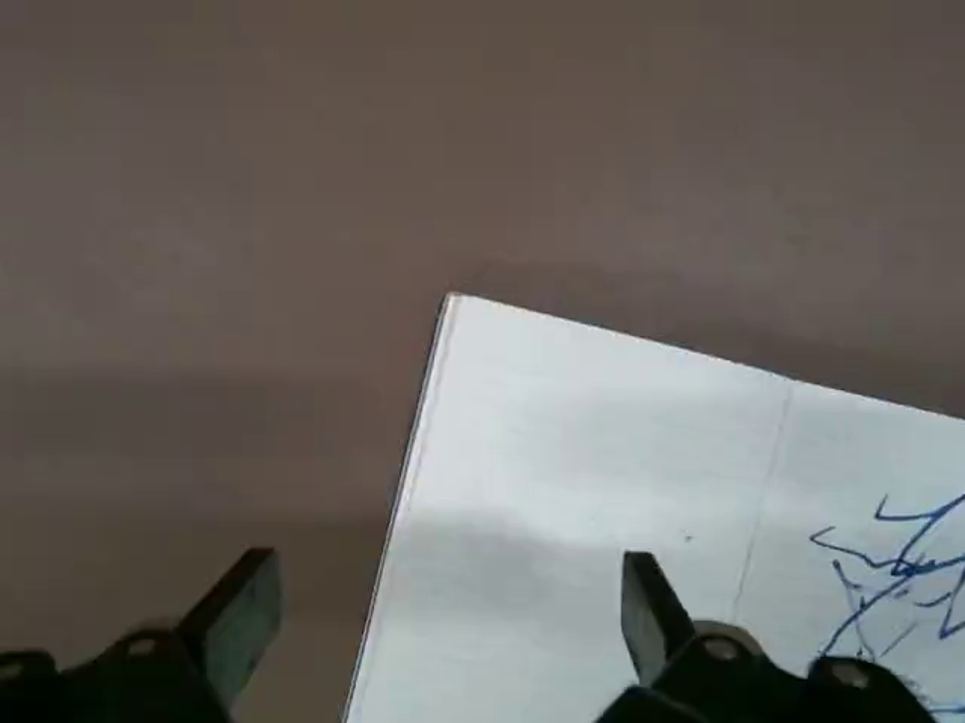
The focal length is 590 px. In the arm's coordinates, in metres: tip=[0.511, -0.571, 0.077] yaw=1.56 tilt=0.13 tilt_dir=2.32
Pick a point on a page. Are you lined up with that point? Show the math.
Page: pixel (575, 445)
Where the gripper would land: (449, 491)
Gap right in the picture ≈ 0.049 m
Gap up in the picture ≈ 0.018 m
Picture right, in the arm's axes = (cos(yaw), sin(yaw)) = (cos(1.56), sin(1.56)) = (0.011, 1.000)
Picture up, in the arm's axes = (-sin(yaw), cos(yaw)) = (-1.000, 0.011)
Move = gap right * picture right + gap up * picture up = 0.049 * (0.011, 1.000) + 0.018 * (-1.000, 0.011) = (-0.017, 0.049) m
Target = tip + move = (0.511, -0.571) + (-0.017, 0.049) = (0.494, -0.522) m
Length of the move = sqrt((-0.017)^2 + 0.049^2) = 0.052 m
Lined up (within 0.02 m)? 0.052 >= 0.02, so no
